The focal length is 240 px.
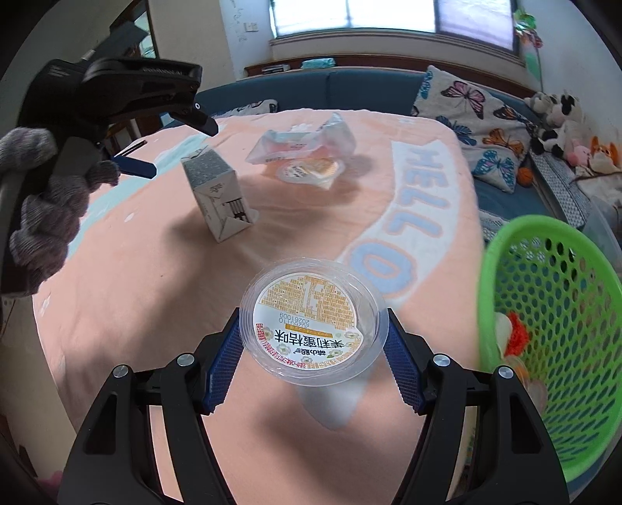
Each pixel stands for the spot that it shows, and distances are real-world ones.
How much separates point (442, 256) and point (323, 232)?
108 millimetres

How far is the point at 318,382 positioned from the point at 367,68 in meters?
1.373

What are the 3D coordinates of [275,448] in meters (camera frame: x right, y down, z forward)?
(-0.022, 0.114, 0.102)

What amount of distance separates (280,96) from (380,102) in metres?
0.574

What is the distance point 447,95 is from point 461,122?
0.448 feet

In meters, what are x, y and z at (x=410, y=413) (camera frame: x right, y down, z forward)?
(0.057, 0.095, 0.107)

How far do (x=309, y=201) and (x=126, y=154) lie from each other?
0.814 meters

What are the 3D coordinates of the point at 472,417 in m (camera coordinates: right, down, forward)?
(0.098, 0.103, 0.095)

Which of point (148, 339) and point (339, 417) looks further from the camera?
point (148, 339)

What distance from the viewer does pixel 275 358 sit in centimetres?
9.6

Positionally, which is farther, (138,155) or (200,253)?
(138,155)

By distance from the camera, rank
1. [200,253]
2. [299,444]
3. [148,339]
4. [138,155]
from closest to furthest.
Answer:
[299,444]
[148,339]
[200,253]
[138,155]

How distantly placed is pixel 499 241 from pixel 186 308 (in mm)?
269

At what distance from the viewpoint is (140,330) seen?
16.1 cm

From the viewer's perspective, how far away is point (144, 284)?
196mm

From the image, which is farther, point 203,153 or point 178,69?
point 203,153

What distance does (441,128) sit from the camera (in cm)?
37.4

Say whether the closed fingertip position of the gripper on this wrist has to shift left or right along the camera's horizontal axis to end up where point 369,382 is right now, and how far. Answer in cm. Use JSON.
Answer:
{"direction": "right", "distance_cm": 3.3}

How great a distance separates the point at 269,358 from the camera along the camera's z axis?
0.096m

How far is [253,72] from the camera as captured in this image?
4.398ft

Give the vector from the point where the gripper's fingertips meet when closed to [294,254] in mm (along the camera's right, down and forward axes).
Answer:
(-16, -33, 73)

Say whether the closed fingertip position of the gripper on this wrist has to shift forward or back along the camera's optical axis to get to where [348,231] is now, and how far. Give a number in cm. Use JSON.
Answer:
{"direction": "forward", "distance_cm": 8.4}

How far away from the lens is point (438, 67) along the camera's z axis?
931mm

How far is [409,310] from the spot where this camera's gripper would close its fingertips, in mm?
71

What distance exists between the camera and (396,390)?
0.392 ft

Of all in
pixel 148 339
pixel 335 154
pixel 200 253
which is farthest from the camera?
pixel 335 154

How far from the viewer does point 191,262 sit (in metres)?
0.209
